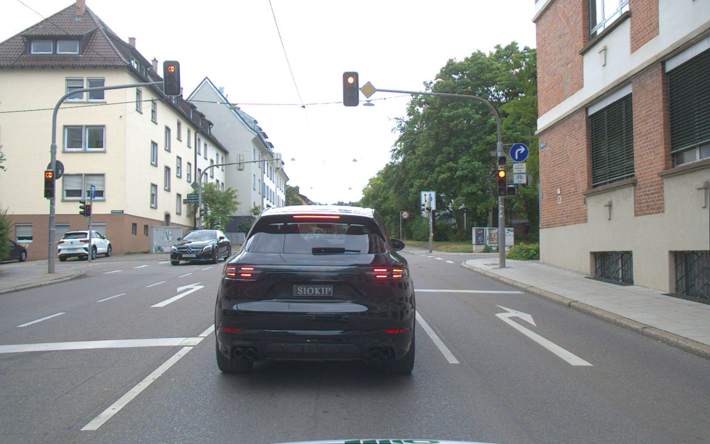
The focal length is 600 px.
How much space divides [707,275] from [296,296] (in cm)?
901

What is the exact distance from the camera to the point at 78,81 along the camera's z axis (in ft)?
122

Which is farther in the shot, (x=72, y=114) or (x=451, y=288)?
(x=72, y=114)

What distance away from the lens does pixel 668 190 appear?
12.1 m

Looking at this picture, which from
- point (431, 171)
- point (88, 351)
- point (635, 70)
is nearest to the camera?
point (88, 351)

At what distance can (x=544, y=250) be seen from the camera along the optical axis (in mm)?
19732

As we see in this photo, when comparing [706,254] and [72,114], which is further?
[72,114]

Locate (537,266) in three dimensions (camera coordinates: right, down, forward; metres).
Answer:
(5.54, 1.43, 18.76)

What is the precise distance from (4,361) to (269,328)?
3.70 m

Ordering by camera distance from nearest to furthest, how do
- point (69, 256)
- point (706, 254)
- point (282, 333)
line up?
point (282, 333) < point (706, 254) < point (69, 256)

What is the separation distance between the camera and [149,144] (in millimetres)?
41260

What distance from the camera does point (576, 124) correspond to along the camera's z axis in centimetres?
1692

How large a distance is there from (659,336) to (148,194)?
3789 cm

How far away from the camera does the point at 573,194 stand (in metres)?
17.2

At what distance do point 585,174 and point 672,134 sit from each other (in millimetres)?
4141

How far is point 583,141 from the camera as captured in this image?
16.5 m

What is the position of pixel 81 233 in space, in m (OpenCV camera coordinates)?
(-15.13, 0.79, 32.39)

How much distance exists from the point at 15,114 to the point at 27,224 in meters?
6.54

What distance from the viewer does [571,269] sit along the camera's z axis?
680 inches

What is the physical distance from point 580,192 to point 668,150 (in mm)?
4545

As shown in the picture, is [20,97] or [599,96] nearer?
[599,96]

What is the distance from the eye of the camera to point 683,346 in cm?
769

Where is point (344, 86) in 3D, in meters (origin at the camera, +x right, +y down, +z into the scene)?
(-0.54, -4.03, 19.16)
